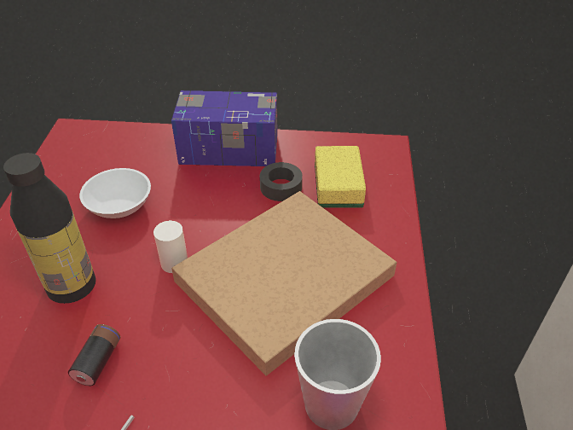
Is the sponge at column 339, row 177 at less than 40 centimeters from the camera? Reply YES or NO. NO.
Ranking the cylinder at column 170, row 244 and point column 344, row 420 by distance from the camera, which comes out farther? The cylinder at column 170, row 244.
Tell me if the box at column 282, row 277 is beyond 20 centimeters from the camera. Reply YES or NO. YES.
